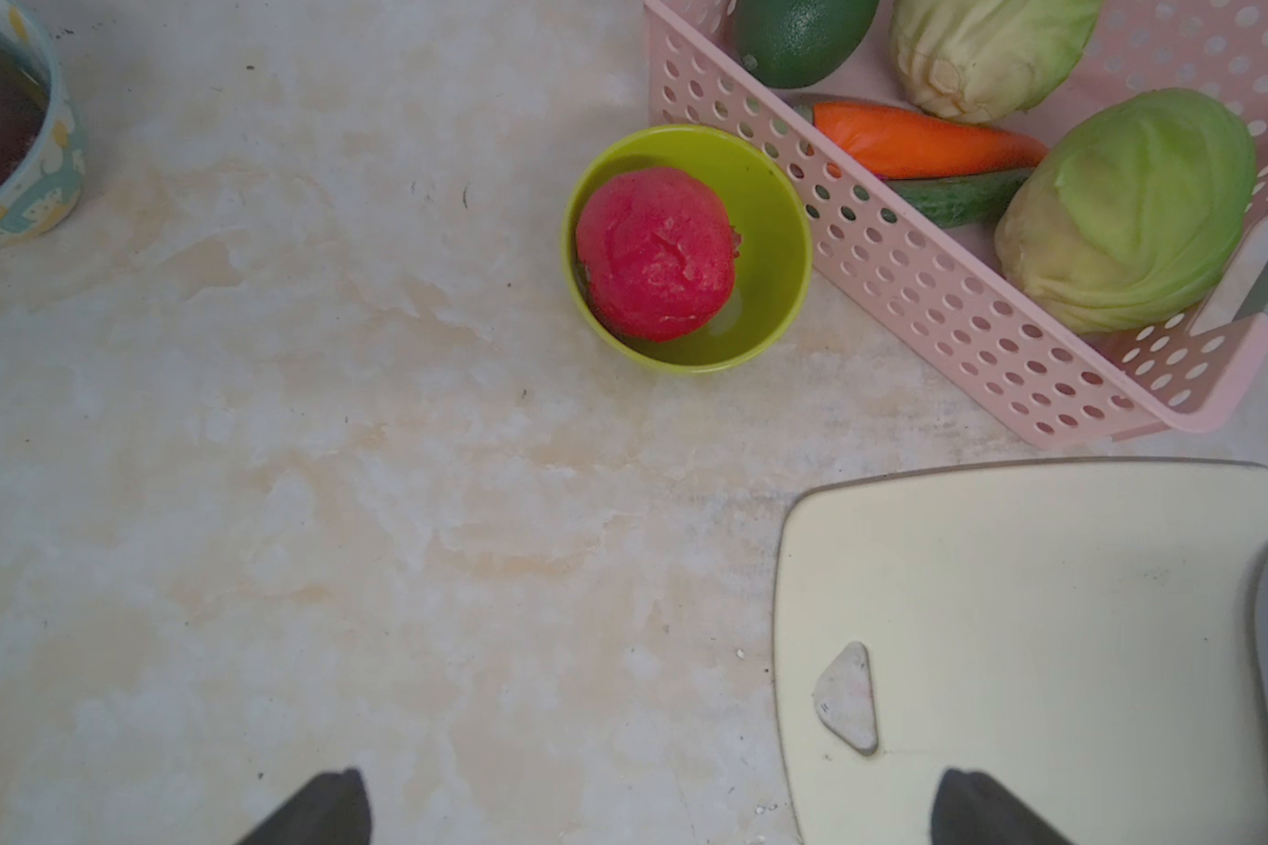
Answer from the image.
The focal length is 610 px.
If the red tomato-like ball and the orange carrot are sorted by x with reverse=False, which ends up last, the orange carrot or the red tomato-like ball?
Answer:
The orange carrot
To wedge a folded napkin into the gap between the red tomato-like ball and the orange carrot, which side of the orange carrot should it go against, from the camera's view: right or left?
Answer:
Left
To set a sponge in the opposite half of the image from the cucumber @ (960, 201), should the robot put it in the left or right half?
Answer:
Left
